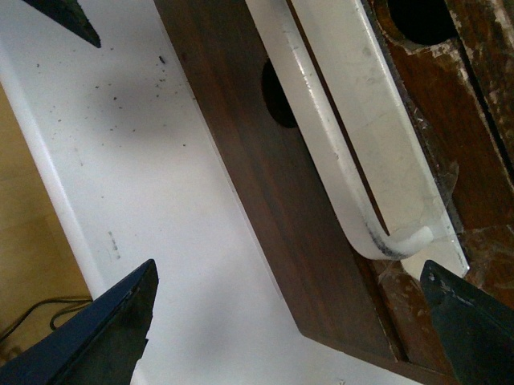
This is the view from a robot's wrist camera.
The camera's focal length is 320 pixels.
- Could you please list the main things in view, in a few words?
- Dark wooden piece, handle, pale surface, thin cable, gripper fingers.
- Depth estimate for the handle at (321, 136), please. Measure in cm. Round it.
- ~12cm.
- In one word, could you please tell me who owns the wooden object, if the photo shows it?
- Unknown.
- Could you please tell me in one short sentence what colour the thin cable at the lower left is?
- The thin cable is black.
